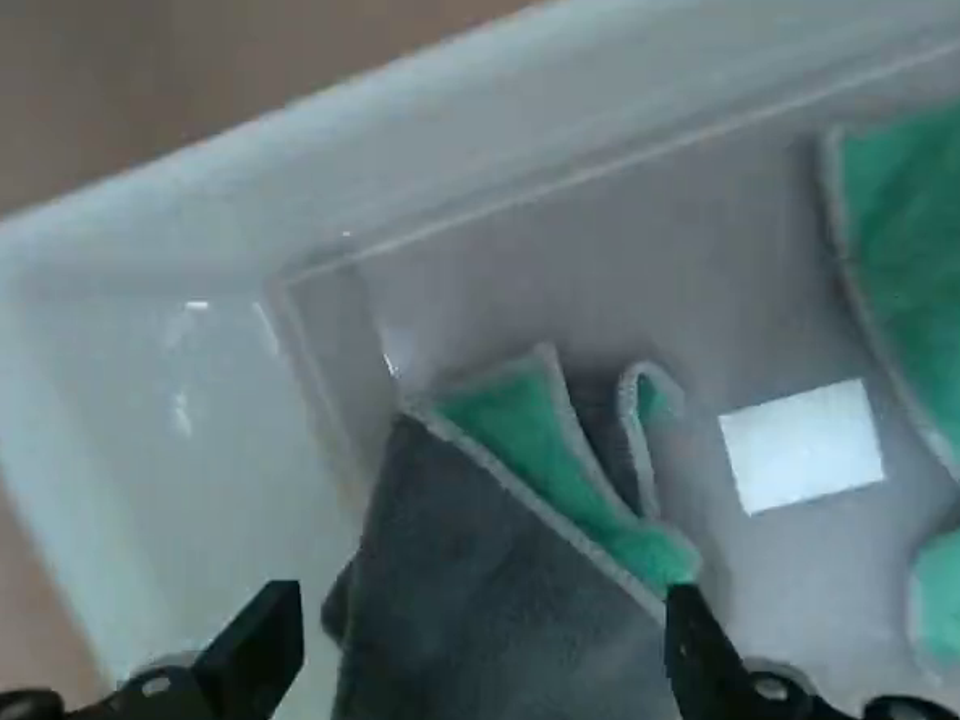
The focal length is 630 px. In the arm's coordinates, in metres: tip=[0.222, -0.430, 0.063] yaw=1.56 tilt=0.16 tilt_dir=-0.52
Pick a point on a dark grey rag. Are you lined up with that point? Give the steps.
Dark grey rag: at (501, 614)
Spot straight below the gripper: (494, 565)
Gap right in the image ≈ 0.002 m
Gap up in the image ≈ -0.011 m
Image right, in the arm's axes = (cos(yaw), sin(yaw)) = (cos(1.56), sin(1.56)) = (0.011, 1.000)
Image up, in the arm's axes = (-sin(yaw), cos(yaw)) = (-1.000, 0.011)
Move = gap right · image right + gap up · image up = 0.002 · (0.011, 1.000) + (-0.011) · (-1.000, 0.011) = (0.011, 0.002) m
Goal = tip + move = (0.222, -0.430) + (0.011, 0.002) = (0.233, -0.428) m
Distance to move = √(0.011² + 0.002²) = 0.011 m
Lined up (within 0.02 m)? 0.011 < 0.02, so yes
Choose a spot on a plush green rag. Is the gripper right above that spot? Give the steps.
Plush green rag: at (955, 282)
Spot straight below the gripper: (494, 565)
Gap right in the image ≈ 0.132 m
Gap up in the image ≈ 0.071 m
Image right, in the arm's axes = (cos(yaw), sin(yaw)) = (cos(1.56), sin(1.56)) = (0.011, 1.000)
Image up, in the arm's axes = (-sin(yaw), cos(yaw)) = (-1.000, 0.011)
Move = gap right · image right + gap up · image up = 0.132 · (0.011, 1.000) + 0.071 · (-1.000, 0.011) = (-0.070, 0.133) m
Goal = tip + move = (0.222, -0.430) + (-0.070, 0.133) = (0.152, -0.297) m
Distance to move = √((-0.070)² + 0.133²) = 0.150 m
Lined up (within 0.02 m)? 0.150 ≥ 0.02, so no
